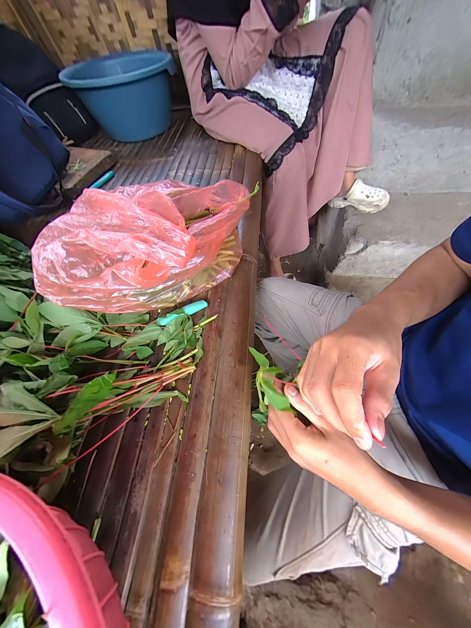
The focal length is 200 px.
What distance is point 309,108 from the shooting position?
2.055 feet

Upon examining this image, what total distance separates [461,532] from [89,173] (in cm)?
102.3

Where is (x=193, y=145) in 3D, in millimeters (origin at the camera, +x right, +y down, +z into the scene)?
(-153, -611, 719)

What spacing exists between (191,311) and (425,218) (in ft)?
3.391

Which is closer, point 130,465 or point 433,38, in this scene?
point 130,465

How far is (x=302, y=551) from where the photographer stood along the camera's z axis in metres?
0.306

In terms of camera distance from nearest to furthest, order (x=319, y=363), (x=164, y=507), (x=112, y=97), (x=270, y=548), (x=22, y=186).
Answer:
(x=319, y=363), (x=164, y=507), (x=270, y=548), (x=22, y=186), (x=112, y=97)

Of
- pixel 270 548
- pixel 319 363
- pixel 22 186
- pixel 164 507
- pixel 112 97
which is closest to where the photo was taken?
pixel 319 363

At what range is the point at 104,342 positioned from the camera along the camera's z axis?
367 mm

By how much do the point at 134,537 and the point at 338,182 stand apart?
116.5 centimetres

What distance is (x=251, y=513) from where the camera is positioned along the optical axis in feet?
1.222

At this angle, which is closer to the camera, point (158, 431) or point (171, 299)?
point (158, 431)

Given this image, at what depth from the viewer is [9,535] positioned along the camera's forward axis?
144mm

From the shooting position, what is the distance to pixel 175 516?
248mm

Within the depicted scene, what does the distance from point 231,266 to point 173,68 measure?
0.830 m

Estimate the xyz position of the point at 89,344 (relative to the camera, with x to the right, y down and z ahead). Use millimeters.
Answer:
(-260, 54, 353)

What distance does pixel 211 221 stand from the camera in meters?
0.340

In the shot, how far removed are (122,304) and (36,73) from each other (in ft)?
3.094

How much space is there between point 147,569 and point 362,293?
1.095 m

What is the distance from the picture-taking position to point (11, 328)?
36.7 cm

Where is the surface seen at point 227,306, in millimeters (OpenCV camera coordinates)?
(-15, -15, 395)

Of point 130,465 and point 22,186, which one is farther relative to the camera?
point 22,186

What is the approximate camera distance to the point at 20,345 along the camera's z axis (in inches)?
13.56
